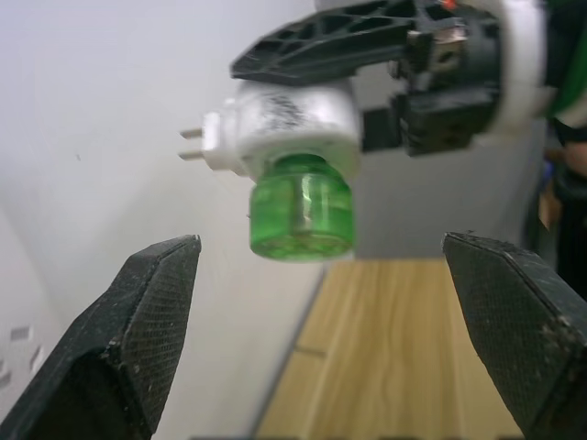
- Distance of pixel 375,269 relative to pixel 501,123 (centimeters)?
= 46.2
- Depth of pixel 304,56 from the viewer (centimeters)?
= 11.3
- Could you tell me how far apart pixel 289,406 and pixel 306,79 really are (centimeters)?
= 35.9
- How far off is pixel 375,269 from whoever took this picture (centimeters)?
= 57.5
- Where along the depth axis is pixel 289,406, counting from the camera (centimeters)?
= 37.8
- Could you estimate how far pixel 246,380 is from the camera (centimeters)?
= 35.9
